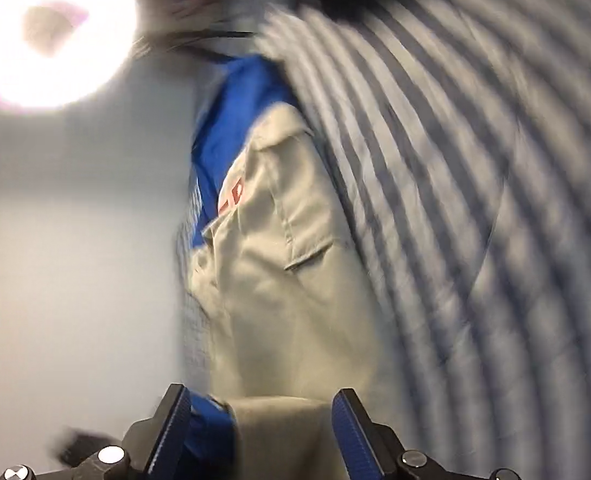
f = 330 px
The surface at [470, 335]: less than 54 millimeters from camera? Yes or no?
no

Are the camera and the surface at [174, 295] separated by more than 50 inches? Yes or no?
no

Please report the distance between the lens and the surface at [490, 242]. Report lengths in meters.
0.125 meters

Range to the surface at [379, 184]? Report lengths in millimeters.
197 millimeters

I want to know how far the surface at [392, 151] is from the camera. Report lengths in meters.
0.188 meters

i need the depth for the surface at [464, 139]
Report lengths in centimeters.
14.2 centimeters

